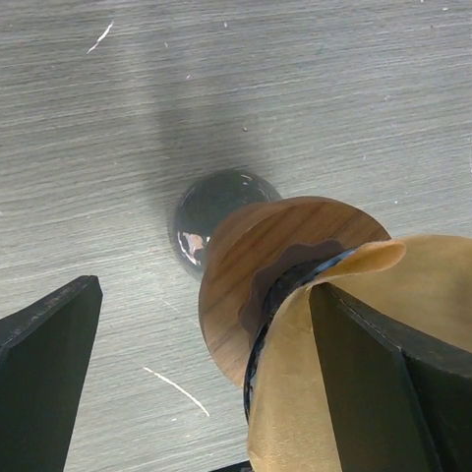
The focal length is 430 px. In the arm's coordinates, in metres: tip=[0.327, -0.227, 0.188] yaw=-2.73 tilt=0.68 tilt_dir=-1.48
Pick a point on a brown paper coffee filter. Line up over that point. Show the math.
Brown paper coffee filter: at (447, 285)
Going straight down, the gripper lands at: (147, 210)
Gap right in the image ~ 0.086 m
Gap up in the image ~ 0.002 m
Image right, in the arm's axes = (cos(yaw), sin(yaw)) = (cos(-2.73), sin(-2.73)) = (-0.916, -0.400)
Image up, in the arm's axes = (-sin(yaw), cos(yaw)) = (0.400, -0.916)
Move = gap right * image right + gap up * image up = 0.086 * (-0.916, -0.400) + 0.002 * (0.400, -0.916) = (-0.078, -0.036) m
Goal = tip + move = (0.327, -0.227) + (-0.078, -0.036) = (0.249, -0.263) m
Length of the move = sqrt((-0.078)**2 + (-0.036)**2) = 0.086 m
Lined up to begin with (within 0.02 m)? 0.086 >= 0.02, so no
